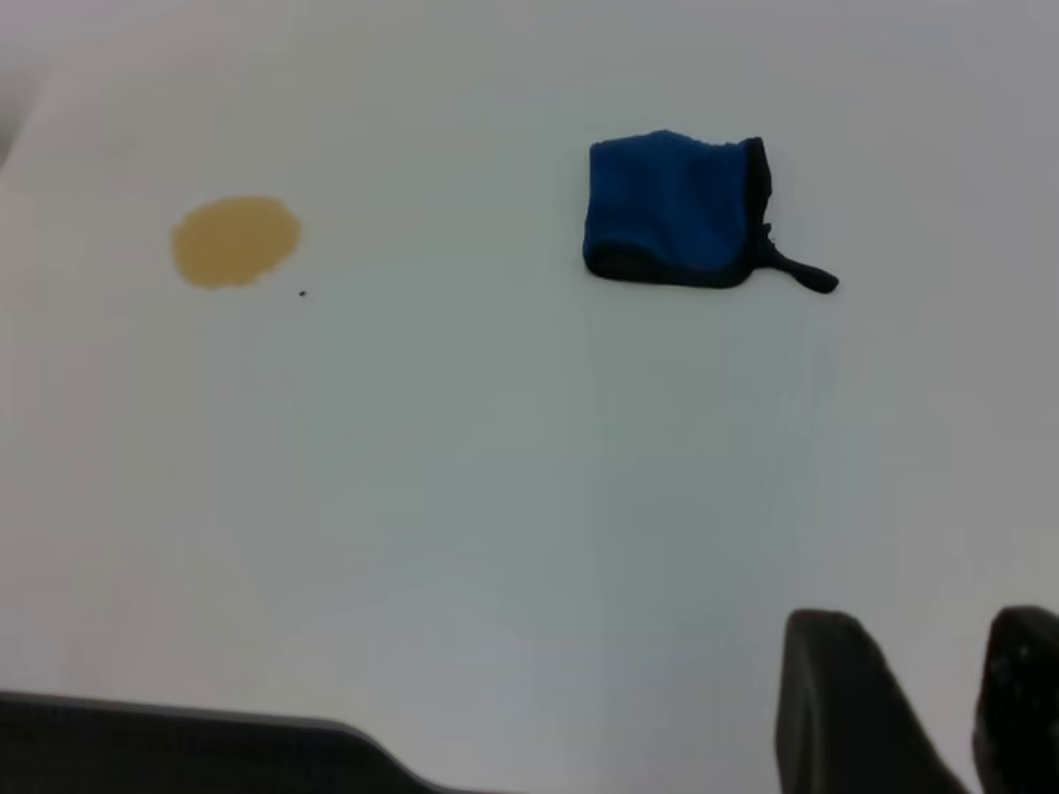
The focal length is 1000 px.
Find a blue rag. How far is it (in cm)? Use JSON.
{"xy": [675, 207], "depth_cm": 61.3}
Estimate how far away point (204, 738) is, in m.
0.478
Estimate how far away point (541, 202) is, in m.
0.635
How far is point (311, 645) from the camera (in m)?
0.491
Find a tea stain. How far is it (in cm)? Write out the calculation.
Pixel: (237, 242)
Opposite edges: (170, 247), (299, 235)
Size in pixels = √((299 − 170)² + (247 − 235)²) = 130 px
Actual size ≈ 7.8 cm
Depth = focal length × actual size ÷ size in pixels = 1000 × 7.8 ÷ 130 = 60.0 cm
